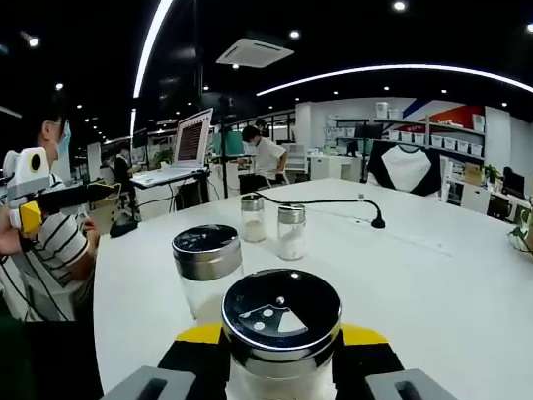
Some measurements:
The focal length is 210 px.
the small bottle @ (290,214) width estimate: 4 centimeters
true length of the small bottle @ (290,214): 9 centimeters
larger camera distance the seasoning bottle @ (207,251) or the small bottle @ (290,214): the small bottle
